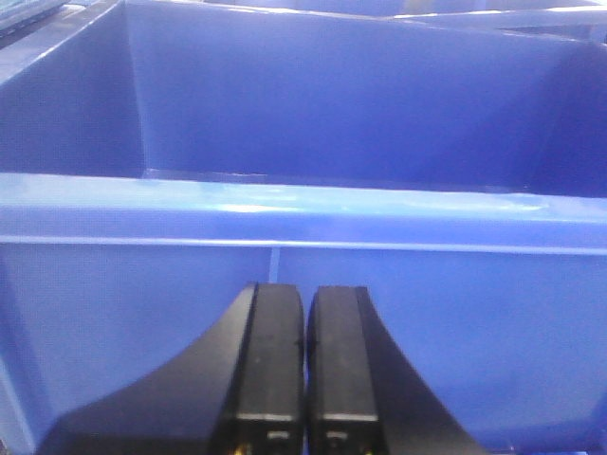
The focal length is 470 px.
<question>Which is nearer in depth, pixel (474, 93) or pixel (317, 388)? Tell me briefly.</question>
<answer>Pixel (317, 388), by the look of it.</answer>
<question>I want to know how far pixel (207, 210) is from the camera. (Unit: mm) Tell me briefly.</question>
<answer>Roughly 138 mm from the viewpoint.</answer>
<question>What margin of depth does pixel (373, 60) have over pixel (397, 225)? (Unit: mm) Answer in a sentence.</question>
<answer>That's about 307 mm.</answer>
